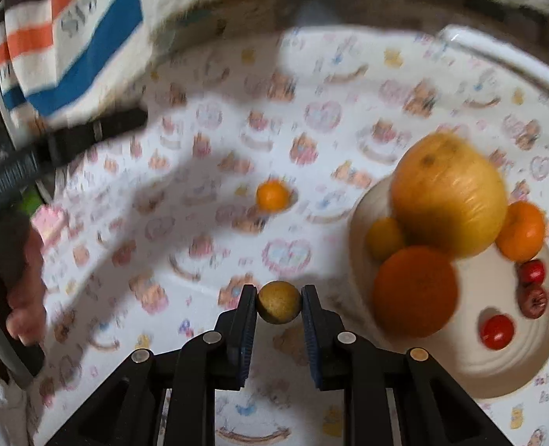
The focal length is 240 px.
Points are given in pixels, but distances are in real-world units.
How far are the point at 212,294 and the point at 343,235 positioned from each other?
0.107 meters

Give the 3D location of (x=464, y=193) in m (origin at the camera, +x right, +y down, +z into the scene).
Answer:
(0.102, -0.017, 0.099)

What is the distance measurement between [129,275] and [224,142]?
0.606ft

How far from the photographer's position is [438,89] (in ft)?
0.491

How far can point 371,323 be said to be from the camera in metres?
0.104

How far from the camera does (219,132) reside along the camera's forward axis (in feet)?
0.893

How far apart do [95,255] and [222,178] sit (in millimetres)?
169

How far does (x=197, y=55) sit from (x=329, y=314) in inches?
10.56

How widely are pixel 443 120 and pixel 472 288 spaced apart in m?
0.151

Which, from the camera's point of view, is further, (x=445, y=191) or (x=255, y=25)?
(x=255, y=25)

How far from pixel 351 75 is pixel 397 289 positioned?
17.9 centimetres

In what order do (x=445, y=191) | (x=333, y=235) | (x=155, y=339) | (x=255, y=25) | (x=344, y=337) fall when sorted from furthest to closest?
(x=255, y=25) → (x=333, y=235) → (x=155, y=339) → (x=445, y=191) → (x=344, y=337)

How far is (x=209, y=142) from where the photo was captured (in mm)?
284

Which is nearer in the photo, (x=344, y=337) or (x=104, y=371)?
(x=344, y=337)

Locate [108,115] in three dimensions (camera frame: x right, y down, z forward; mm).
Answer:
(-85, -55, 93)

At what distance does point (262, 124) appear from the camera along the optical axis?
247mm

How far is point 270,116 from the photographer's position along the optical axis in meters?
0.237

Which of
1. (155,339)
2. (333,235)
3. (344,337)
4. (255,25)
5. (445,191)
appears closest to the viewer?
(344,337)

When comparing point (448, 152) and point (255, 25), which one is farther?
point (255, 25)

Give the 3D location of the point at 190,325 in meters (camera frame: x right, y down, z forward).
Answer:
(-0.057, 0.069, 0.145)

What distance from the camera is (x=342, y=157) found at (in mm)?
235

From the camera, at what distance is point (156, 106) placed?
0.266 m

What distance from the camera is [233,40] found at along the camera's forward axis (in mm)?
188
